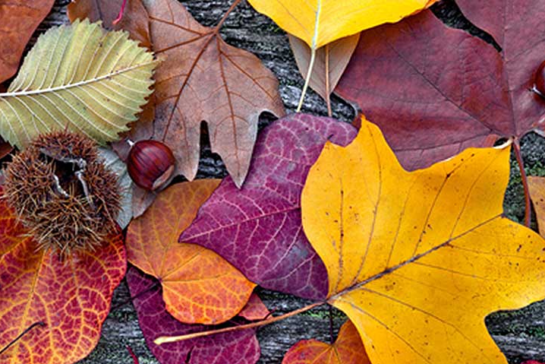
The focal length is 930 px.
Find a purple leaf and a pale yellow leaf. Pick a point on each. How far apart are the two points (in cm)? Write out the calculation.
Purple leaf: at (272, 208), depth ≈ 51.0 cm
Pale yellow leaf: at (74, 86), depth ≈ 50.9 cm
Gap in the image plane ≈ 12.7 cm
Depth gap = 51.0 - 50.9 = 0.1 cm
Distance = √(gap in the image plane² + depth gap²) = √(12.7² + 0.1²) = 12.7 cm
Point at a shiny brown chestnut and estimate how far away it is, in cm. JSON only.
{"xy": [150, 164], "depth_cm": 50.4}
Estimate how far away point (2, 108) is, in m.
0.511
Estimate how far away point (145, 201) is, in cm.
51.9
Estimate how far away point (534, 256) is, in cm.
48.6
